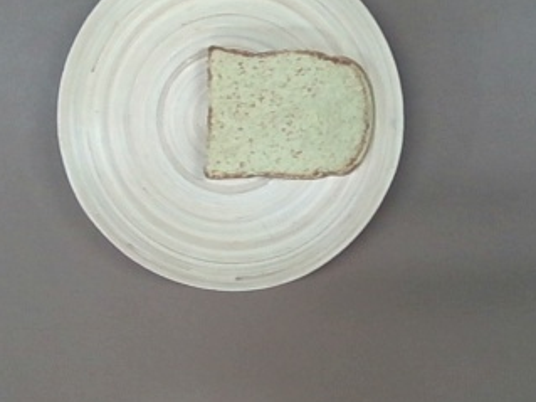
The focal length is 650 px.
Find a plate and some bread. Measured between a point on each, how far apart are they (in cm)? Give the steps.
Plate: at (133, 81), depth ≈ 59.2 cm
Bread: at (291, 115), depth ≈ 56.8 cm
Difference in the image plane ≈ 14.5 cm
Depth difference = 59.2 - 56.8 = 2.4 cm
Straight-line distance = √(difference in the image plane² + depth difference²) = √(14.5² + 2.4²) = 14.7 cm
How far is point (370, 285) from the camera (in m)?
0.622
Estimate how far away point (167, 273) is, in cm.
60.2
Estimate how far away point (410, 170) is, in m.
0.605
